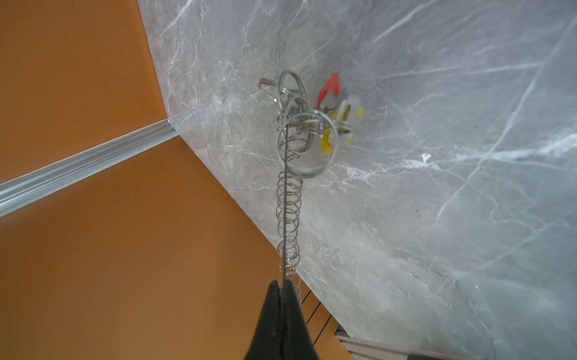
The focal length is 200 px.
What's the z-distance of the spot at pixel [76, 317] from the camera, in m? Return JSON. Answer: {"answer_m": 0.397}
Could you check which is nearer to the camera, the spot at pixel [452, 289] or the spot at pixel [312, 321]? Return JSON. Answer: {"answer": "spot at pixel [452, 289]"}
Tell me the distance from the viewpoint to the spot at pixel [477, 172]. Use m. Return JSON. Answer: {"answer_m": 0.140}
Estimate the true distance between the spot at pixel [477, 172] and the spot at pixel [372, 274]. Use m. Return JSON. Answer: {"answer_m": 0.189}
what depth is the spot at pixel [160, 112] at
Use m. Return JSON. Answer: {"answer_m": 0.607}
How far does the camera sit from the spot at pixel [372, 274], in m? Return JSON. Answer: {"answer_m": 0.278}
